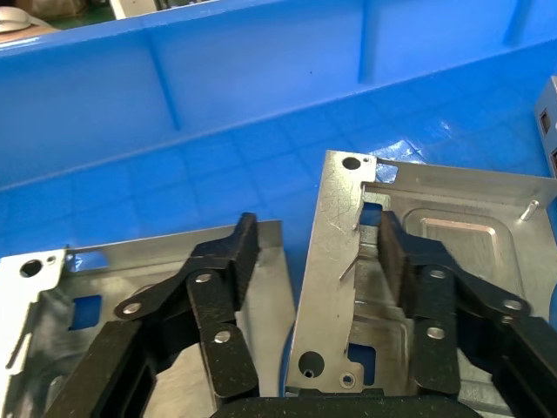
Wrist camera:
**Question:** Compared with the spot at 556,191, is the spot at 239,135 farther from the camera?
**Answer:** yes

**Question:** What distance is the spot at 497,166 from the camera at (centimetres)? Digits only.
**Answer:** 22.8

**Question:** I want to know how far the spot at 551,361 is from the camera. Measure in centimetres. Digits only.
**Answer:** 8.4

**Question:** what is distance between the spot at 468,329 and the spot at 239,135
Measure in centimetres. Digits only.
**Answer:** 19.1

